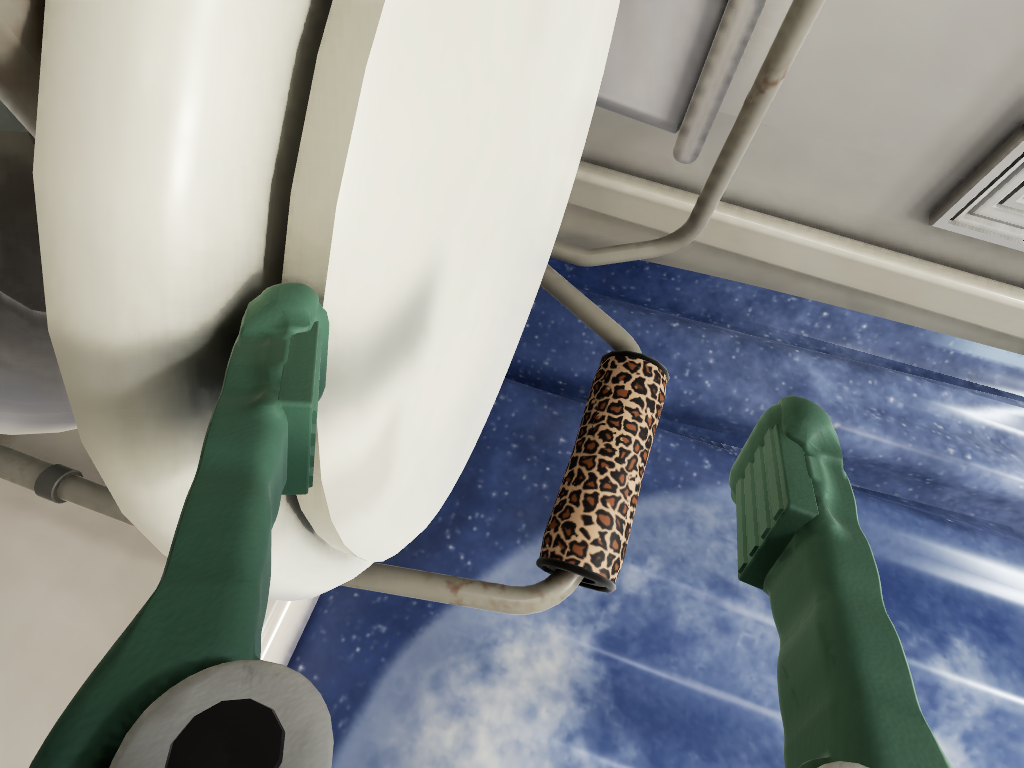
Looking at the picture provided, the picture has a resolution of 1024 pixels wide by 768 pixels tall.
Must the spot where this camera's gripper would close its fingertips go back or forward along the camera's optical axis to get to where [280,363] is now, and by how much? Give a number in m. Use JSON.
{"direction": "back", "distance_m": 0.034}

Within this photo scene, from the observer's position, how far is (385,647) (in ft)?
2.120

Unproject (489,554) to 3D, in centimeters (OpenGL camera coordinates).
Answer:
(-2.8, -21.2, -69.9)

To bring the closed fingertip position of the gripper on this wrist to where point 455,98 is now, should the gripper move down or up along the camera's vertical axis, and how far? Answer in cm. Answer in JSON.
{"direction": "up", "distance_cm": 7.3}

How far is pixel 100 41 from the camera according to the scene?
3.33 inches

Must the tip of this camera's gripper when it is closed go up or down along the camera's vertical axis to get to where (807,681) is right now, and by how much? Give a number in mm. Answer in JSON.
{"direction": "down", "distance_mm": 41}

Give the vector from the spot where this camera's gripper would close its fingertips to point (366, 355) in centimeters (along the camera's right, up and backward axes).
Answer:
(-4.3, 0.9, -0.1)

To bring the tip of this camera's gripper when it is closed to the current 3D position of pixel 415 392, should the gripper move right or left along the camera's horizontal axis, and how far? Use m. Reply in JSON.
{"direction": "left", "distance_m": 0.040}

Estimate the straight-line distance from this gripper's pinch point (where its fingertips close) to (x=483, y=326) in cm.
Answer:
14.4

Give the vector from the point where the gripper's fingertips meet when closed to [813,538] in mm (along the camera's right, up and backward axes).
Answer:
(46, -25, 37)

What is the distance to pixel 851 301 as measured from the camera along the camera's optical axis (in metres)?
0.919

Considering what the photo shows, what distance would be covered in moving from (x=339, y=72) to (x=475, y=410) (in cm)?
24.2

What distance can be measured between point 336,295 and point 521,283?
242 mm

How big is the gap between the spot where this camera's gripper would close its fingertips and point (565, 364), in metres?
0.697

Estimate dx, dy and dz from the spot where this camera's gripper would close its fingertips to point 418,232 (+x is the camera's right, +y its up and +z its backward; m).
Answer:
(-0.032, 0.041, -0.009)

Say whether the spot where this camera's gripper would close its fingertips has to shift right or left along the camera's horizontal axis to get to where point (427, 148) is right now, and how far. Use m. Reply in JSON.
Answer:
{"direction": "left", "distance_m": 0.027}

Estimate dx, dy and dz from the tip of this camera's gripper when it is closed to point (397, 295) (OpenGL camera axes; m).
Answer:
(-0.037, 0.024, -0.009)

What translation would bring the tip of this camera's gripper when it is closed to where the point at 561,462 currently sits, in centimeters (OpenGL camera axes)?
(5.9, -10.4, -61.9)

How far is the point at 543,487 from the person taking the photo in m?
0.728

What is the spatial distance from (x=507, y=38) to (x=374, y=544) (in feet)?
0.580
